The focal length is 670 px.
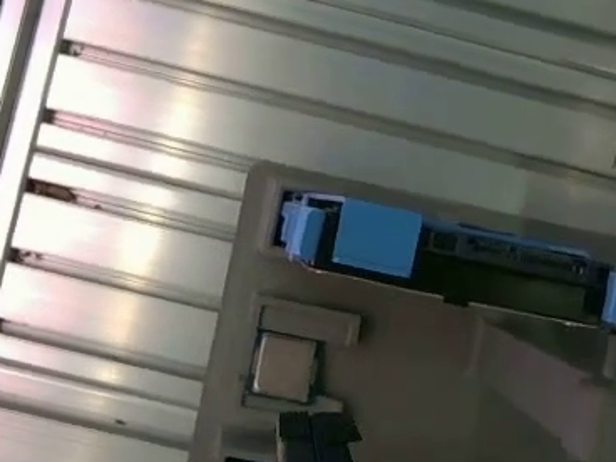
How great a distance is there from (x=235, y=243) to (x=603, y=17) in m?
0.247

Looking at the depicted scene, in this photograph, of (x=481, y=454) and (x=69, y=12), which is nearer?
(x=69, y=12)

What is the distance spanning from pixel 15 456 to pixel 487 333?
270mm

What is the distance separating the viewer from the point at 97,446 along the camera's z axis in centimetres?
37.2

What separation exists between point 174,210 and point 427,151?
14.6 cm

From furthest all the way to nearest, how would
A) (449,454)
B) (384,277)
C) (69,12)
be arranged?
(449,454) > (69,12) > (384,277)

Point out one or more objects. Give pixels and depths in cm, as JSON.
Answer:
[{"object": "holder", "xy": [457, 364], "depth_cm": 37.9}]

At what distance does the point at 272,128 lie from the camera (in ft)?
1.216

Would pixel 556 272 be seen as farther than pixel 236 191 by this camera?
No

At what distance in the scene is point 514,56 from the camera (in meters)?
0.380

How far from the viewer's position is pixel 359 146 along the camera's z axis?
1.231ft

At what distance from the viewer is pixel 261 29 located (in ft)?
1.208

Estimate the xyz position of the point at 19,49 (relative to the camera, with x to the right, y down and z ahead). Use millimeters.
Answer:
(-161, -101, 356)

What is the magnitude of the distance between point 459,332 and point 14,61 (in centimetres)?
29.0

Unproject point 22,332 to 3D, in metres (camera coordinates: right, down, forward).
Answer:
(-0.161, 0.057, 0.369)

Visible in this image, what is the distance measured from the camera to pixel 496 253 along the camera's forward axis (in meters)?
0.225

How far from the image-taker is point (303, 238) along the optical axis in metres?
0.210

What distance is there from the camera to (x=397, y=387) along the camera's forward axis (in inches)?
14.80
